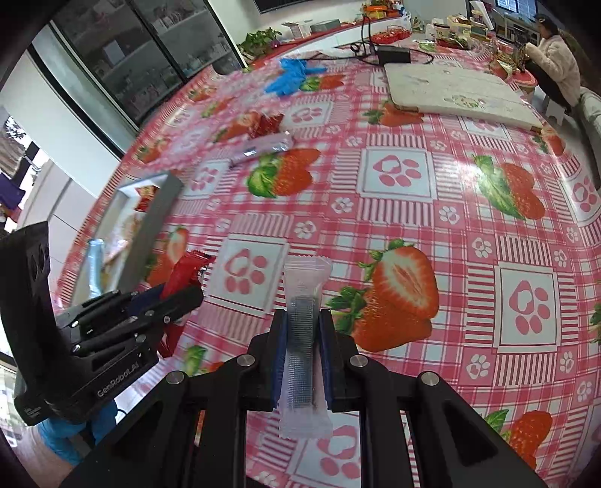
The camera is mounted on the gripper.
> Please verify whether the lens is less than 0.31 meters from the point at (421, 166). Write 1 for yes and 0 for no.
1
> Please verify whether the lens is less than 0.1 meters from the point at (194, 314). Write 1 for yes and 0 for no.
0
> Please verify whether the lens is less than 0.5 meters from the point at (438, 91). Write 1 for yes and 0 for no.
1
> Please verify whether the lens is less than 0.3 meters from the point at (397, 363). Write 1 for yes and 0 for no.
1
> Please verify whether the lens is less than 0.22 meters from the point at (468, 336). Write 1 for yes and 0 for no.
1
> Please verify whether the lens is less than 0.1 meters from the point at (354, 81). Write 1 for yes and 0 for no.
0
